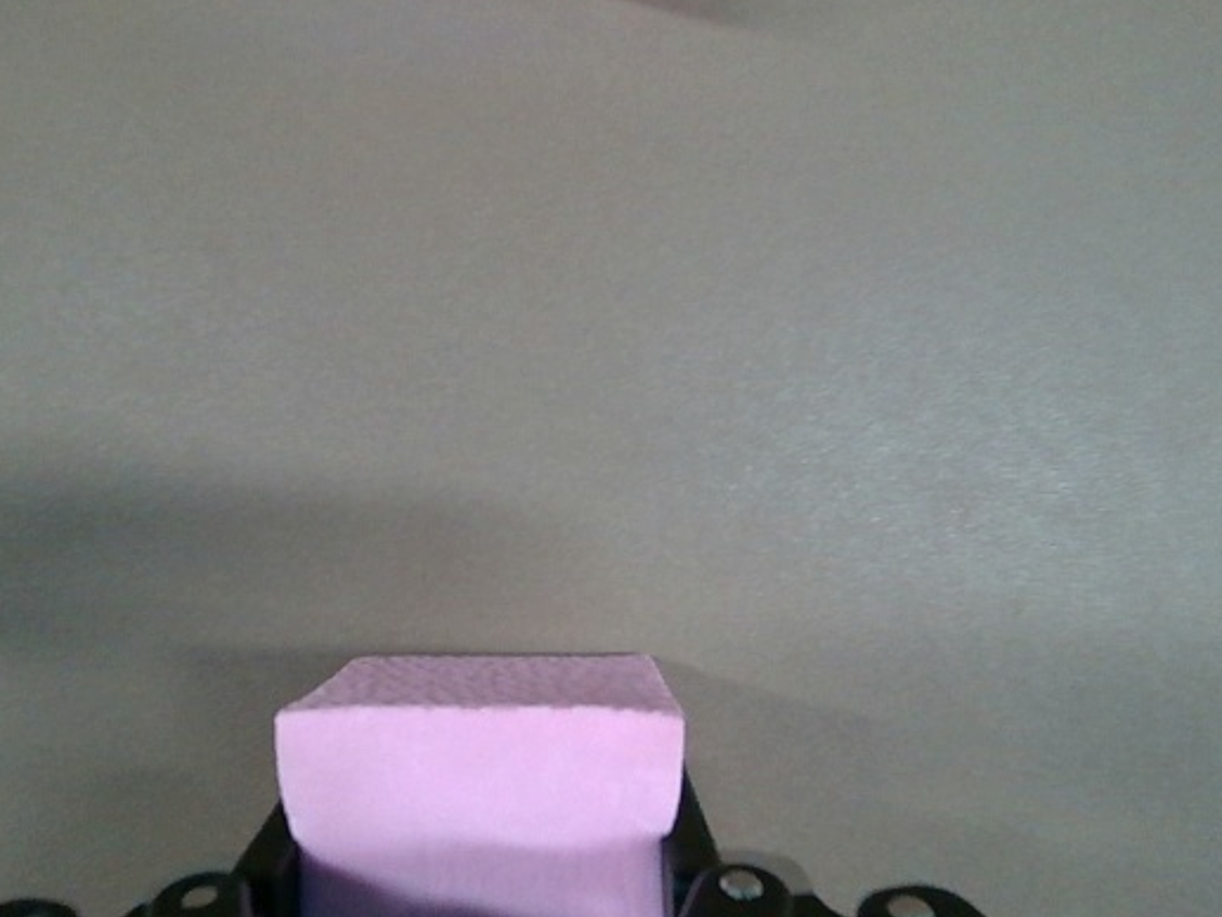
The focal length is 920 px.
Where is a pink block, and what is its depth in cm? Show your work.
Pixel: (483, 804)
Edge pixels: (301, 842), (658, 842)
Span in the image = 658 - 301 = 357 px
Real span ≈ 4.9 cm
Distance from the camera = focal length * real span / span in the image = 920 * 4.9 / 357 = 12.6 cm
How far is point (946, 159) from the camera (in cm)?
19.2
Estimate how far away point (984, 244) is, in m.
0.191
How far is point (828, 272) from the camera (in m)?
0.191
